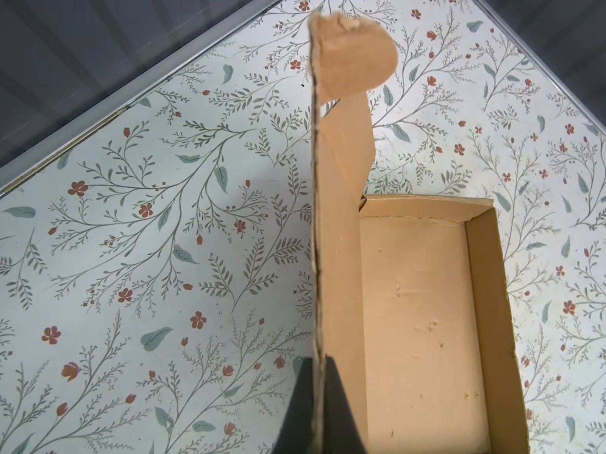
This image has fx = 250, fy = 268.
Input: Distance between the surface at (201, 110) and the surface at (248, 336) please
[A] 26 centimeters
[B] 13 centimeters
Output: A
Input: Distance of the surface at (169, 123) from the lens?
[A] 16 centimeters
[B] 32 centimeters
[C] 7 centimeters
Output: B
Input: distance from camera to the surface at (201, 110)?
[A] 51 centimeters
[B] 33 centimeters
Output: B
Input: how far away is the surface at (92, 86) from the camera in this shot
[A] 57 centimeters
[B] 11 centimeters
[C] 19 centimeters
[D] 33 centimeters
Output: D
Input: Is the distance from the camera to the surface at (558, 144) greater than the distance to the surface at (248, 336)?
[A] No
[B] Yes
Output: B
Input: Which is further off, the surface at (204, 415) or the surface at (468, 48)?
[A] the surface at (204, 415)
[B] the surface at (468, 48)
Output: B
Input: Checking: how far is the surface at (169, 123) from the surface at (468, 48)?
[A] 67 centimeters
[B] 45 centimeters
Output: B
